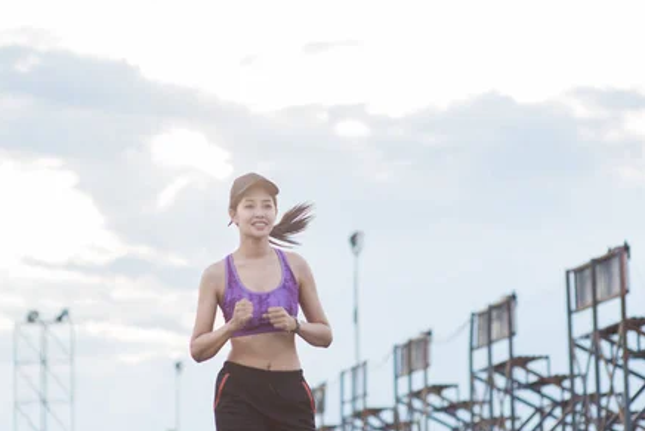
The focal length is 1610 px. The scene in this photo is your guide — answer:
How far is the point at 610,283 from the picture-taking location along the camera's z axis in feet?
130

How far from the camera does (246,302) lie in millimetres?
6106

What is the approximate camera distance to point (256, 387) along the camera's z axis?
6.30 meters

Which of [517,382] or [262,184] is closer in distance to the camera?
[262,184]

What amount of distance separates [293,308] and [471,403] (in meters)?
51.8

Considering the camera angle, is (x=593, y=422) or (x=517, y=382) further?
(x=517, y=382)

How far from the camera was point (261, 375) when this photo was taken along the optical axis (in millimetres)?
6305

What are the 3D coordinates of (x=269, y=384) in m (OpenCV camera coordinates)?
(-0.20, 0.66, 6.29)

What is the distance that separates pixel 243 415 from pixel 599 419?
1398 inches

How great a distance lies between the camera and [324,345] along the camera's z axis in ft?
20.8

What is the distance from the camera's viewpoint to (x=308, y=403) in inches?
252

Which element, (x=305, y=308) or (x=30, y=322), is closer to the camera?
(x=305, y=308)

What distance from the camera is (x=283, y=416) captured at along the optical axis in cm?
631

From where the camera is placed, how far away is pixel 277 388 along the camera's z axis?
630 centimetres

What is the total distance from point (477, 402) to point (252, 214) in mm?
54848

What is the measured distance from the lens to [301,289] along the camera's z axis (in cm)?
647

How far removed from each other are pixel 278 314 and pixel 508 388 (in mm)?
46386

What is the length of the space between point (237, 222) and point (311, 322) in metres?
0.50

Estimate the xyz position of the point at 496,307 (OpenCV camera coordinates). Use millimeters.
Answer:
(5529, 2919, 51273)

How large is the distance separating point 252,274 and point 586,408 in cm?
3687

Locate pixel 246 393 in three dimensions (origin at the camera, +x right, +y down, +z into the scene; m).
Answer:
(-0.30, 0.69, 6.31)

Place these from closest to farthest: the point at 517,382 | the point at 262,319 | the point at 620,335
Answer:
the point at 262,319, the point at 620,335, the point at 517,382

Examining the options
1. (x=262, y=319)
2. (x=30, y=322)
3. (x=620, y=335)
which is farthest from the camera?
(x=30, y=322)
